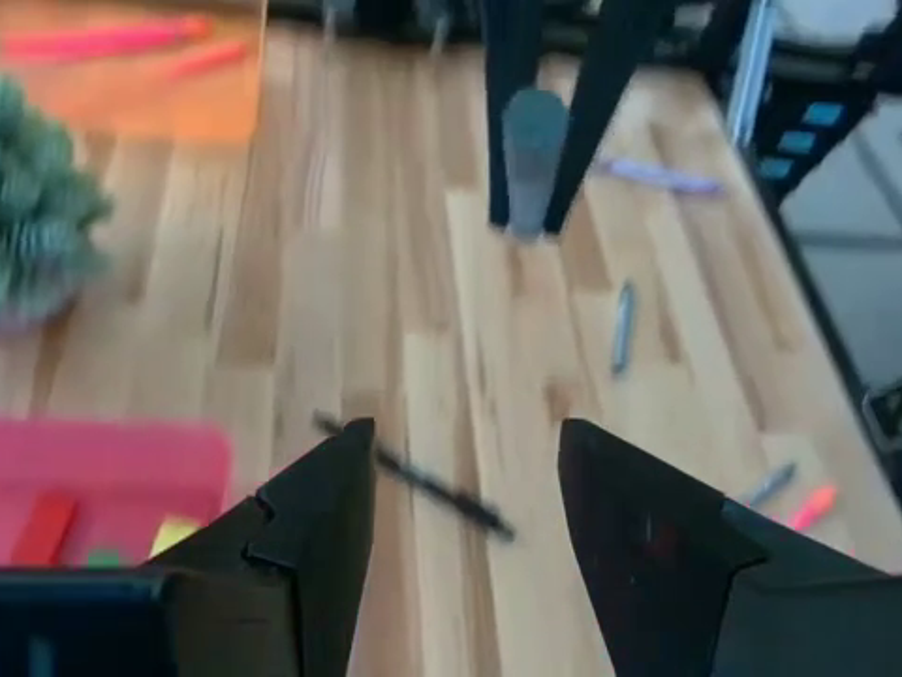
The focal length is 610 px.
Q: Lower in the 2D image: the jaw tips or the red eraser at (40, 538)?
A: The red eraser at (40, 538).
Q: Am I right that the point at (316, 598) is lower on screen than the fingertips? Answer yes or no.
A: Yes.
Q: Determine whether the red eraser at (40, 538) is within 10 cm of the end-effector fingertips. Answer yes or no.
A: No.
